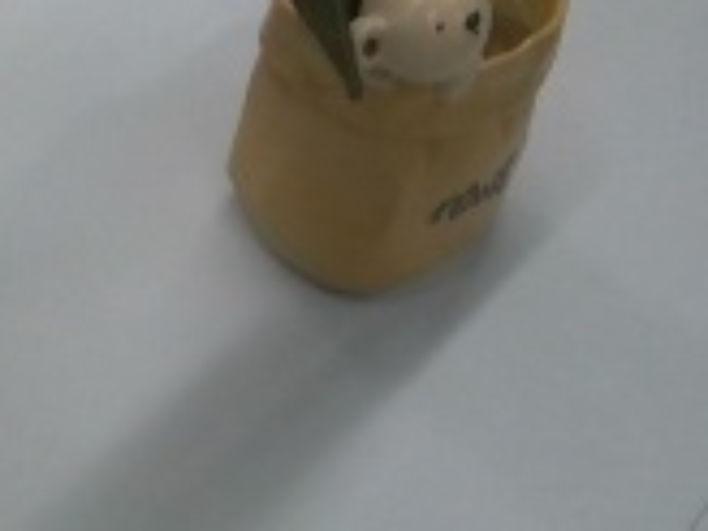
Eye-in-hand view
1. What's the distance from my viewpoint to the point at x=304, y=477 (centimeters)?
22.9 centimeters.
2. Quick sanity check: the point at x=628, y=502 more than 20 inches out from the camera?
no
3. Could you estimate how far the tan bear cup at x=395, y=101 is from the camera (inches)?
Estimated at 8.3 inches.
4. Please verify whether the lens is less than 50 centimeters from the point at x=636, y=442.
yes
